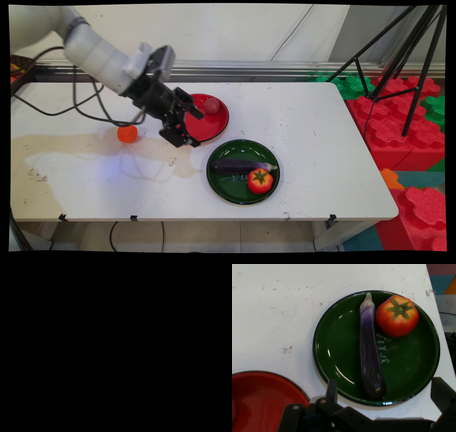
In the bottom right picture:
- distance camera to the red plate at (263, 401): 37.3 centimetres
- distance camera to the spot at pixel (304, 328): 43.4 centimetres
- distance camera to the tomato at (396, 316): 36.7 centimetres
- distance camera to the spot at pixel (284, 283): 48.3 centimetres
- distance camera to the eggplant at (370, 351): 36.8 centimetres
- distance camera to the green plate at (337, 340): 41.6 centimetres
